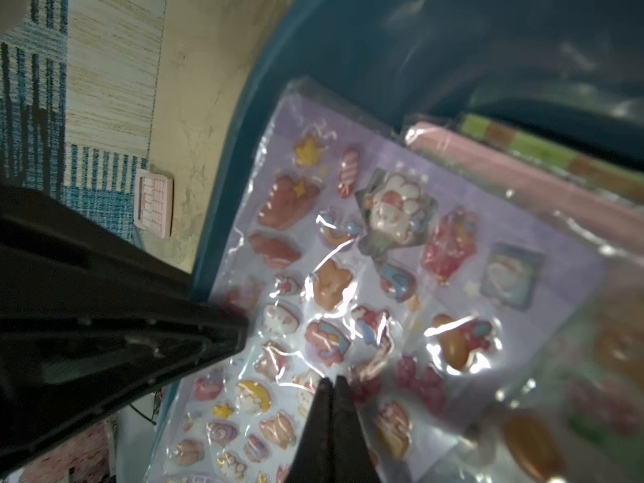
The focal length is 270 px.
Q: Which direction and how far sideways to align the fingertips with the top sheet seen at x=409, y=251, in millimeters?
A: right by 22 millimeters
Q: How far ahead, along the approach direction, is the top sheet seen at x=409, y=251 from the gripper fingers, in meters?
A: 0.008 meters
